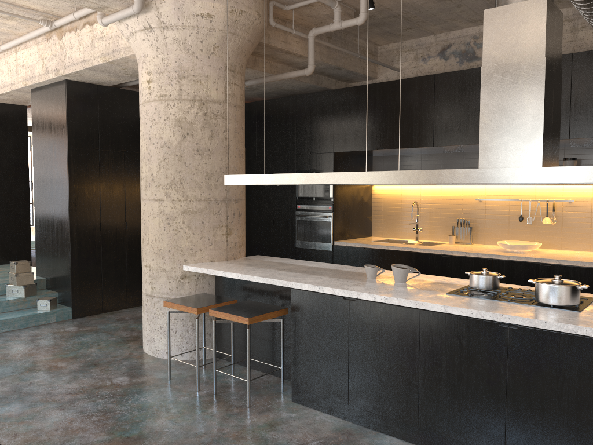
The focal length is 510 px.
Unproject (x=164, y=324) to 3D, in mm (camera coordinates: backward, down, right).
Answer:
(-5014, 998, -1292)

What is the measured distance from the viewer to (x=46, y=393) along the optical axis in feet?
13.7

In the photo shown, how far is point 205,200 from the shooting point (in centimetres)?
494

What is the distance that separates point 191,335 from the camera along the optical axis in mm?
4987

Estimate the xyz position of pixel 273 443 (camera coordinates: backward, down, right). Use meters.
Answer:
(-3.36, 1.45, -0.15)

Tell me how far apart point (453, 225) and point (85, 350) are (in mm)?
4816

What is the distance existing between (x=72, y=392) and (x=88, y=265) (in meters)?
2.78

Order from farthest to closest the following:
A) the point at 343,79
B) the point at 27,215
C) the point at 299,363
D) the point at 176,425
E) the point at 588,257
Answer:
the point at 27,215 → the point at 343,79 → the point at 588,257 → the point at 299,363 → the point at 176,425

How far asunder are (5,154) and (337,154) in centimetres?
533

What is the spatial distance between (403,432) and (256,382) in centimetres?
148

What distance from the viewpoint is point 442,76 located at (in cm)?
596

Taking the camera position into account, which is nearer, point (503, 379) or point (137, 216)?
point (503, 379)

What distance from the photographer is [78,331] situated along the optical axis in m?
5.99

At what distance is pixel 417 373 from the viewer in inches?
130

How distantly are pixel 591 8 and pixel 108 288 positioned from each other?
250 inches

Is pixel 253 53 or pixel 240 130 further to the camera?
pixel 253 53

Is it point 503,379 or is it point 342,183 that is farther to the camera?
point 342,183

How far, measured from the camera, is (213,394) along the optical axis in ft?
13.6

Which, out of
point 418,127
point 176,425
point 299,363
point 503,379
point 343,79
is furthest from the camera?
point 343,79

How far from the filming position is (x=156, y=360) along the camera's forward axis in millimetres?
5000

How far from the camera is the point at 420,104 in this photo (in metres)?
6.15

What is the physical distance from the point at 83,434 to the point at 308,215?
4449 millimetres

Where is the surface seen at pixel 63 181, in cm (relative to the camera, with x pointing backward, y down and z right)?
(-652, -53, -295)
